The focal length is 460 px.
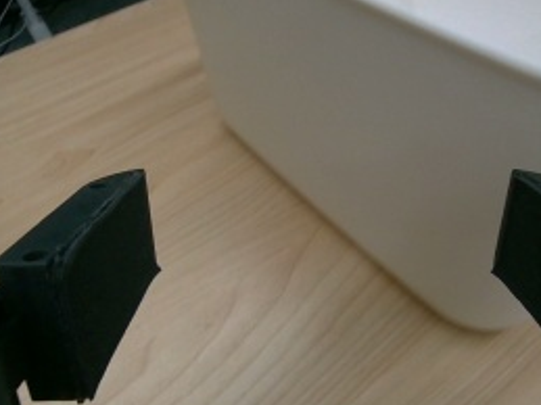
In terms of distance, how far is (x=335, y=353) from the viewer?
214 mm

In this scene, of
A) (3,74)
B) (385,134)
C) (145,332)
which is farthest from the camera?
(3,74)

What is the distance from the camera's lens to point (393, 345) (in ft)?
0.70

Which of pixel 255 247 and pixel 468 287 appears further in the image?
pixel 255 247

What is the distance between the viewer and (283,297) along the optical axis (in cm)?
23.7

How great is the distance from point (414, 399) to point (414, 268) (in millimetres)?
59

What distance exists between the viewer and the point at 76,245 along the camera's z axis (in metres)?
0.07

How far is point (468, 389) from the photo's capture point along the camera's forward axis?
0.643 feet

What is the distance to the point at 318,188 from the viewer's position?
247mm

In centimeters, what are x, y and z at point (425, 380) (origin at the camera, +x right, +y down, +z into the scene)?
(7.1, 8.2, 20.1)

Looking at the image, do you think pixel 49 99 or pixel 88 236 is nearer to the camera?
pixel 88 236

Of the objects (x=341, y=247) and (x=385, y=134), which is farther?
(x=341, y=247)

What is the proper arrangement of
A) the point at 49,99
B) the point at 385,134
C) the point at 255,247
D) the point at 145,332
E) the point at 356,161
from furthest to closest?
the point at 49,99, the point at 255,247, the point at 145,332, the point at 356,161, the point at 385,134

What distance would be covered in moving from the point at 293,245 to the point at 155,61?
0.757 ft

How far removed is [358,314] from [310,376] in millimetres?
39

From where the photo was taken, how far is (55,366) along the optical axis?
0.232 feet

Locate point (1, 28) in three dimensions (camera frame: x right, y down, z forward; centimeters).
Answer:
(-102.8, -66.8, 181.2)

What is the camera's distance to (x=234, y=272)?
0.25 m

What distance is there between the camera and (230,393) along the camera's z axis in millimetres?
209

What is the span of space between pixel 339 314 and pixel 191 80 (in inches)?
9.27

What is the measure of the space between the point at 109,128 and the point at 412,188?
0.25 metres

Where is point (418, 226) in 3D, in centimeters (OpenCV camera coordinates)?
(6.3, 1.0, 18.7)

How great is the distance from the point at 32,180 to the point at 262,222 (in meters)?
0.17
